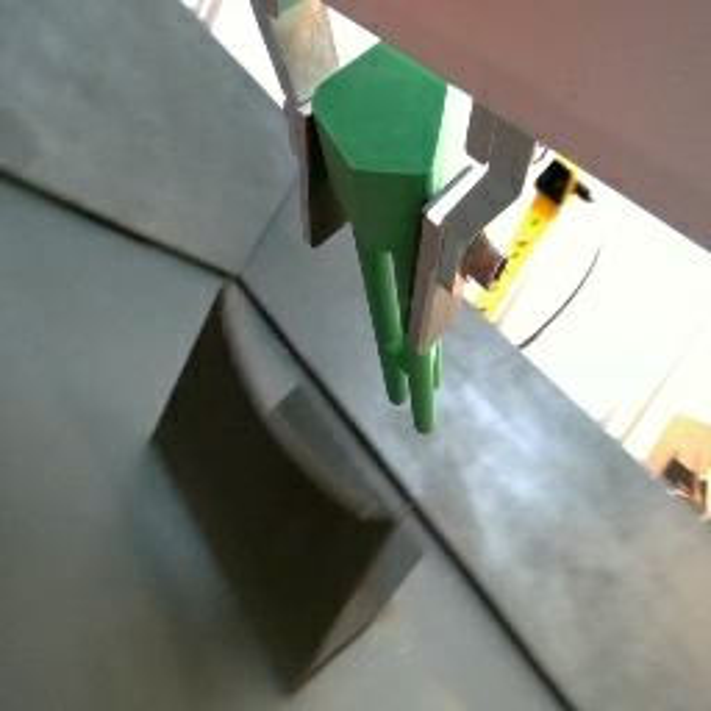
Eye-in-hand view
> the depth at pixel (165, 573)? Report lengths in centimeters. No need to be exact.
18
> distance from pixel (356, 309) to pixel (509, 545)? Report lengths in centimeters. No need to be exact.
24
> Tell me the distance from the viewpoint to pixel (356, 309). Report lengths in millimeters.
495
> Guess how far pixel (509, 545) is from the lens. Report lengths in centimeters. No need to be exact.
37
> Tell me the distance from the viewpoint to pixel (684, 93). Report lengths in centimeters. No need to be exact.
6
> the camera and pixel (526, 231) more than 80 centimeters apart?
No.
